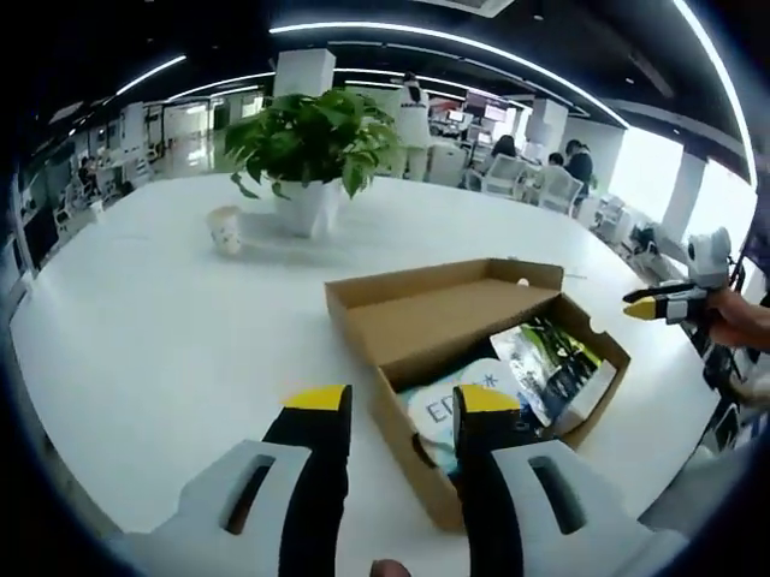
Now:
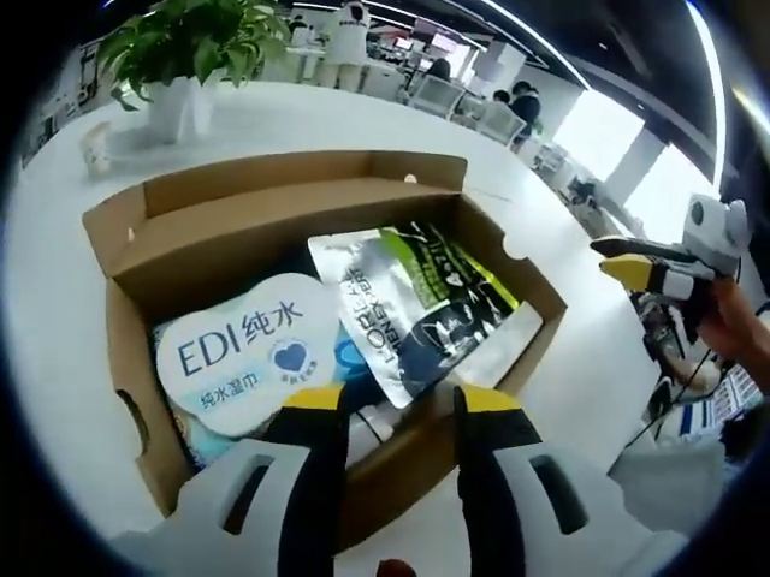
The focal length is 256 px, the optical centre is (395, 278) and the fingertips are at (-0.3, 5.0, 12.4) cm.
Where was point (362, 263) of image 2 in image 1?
[517, 349]
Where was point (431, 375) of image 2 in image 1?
[557, 409]
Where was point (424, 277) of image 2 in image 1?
[547, 353]
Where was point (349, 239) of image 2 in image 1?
[508, 335]
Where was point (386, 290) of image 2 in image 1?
[531, 363]
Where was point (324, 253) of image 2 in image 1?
[499, 344]
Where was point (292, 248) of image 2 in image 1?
[480, 342]
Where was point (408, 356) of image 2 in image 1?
[546, 400]
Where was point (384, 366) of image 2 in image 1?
[536, 406]
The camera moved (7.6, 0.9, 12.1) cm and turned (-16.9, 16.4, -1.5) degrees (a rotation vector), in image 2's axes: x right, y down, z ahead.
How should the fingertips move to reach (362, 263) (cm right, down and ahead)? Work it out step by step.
Same point in image 1: (517, 349)
Lens distortion: too large to triangulate
Depth by eye ≈ 16.9 cm
Right of the camera = (x - centre x) * depth / focal length = (362 - 395) * 16.9 / 256 = -2.2 cm
Down from the camera = (y - centre y) * depth / focal length = (263 - 278) * 16.9 / 256 = -1.0 cm
From the fingertips = (right, down, depth) - fingertips = (-2.2, -1.0, 16.9) - (-0.3, 5.0, 12.4) = (-1.9, -6.0, 4.5) cm
If I closed now, would that point be between the fingertips? no
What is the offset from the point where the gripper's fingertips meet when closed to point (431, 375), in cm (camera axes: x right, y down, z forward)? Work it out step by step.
Same point in image 1: (557, 409)
Lens distortion: too large to triangulate
Depth by eye ≈ 15.1 cm
Right of the camera ≈ 2.2 cm
Down from the camera ≈ 6.1 cm
From the fingertips = (right, down, depth) - fingertips = (2.2, 6.1, 15.1) - (-0.3, 5.0, 12.4) = (2.5, 1.1, 2.7) cm
If I closed now, would that point be between the fingertips? no
